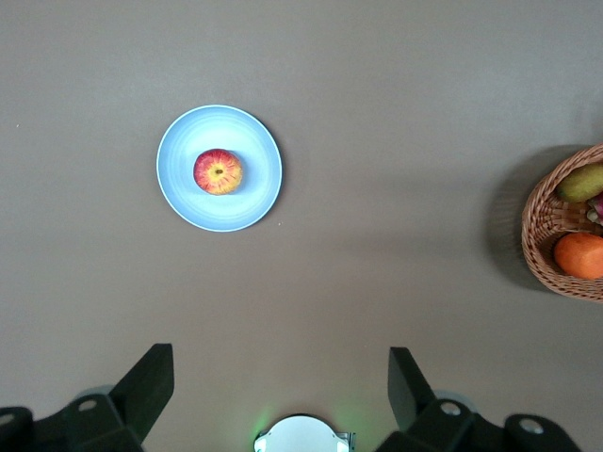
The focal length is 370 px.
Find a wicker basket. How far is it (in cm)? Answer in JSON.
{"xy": [549, 217], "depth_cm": 58.6}
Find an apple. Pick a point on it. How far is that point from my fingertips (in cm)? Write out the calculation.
Where the fingertips would meet: pixel (281, 368), depth ≈ 16.4 cm
Apple: pixel (219, 169), depth ≈ 53.1 cm
Ahead = object depth - fingertip depth = 53.1 - 16.4 = 36.7 cm
Right of the fingertips ≈ -11.4 cm
Down from the fingertips ≈ -15.1 cm
Straight-line distance = sqrt(ahead^2 + right^2 + down^2) = sqrt(36.7^2 + (-11.4)^2 + (-15.1)^2) = 41.3 cm
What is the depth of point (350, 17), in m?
0.533
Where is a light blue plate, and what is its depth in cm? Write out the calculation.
Location: (205, 127)
Edges: (219, 105), (219, 231)
Size in pixels = 231 - 105 = 126 px
Actual size ≈ 19.6 cm
Depth = focal length * actual size / size in pixels = 370 * 19.6 / 126 = 57.6 cm
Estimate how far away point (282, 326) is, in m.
0.665
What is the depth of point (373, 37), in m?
0.539
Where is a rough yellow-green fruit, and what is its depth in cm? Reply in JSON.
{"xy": [582, 184], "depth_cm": 52.1}
